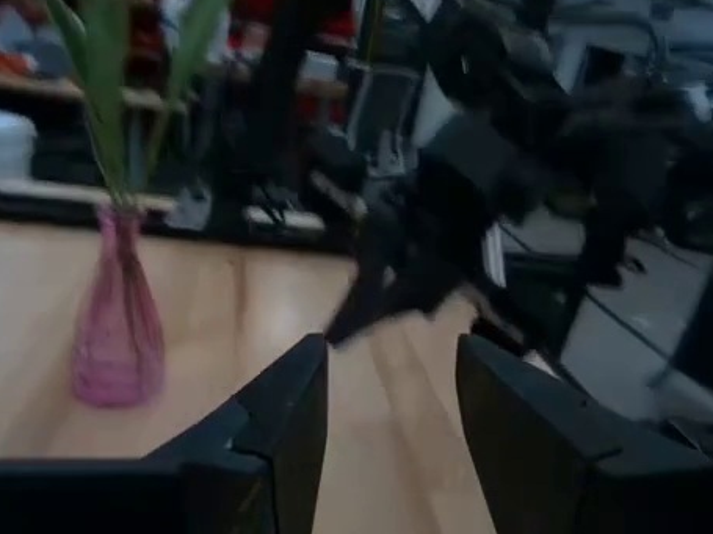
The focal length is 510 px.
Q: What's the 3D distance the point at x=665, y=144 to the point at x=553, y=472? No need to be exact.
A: 0.31 m
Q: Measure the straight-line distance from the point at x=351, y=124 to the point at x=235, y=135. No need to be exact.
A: 2.38 m
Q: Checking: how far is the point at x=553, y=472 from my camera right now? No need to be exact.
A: 0.07 m
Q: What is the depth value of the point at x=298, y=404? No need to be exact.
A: 0.07 m
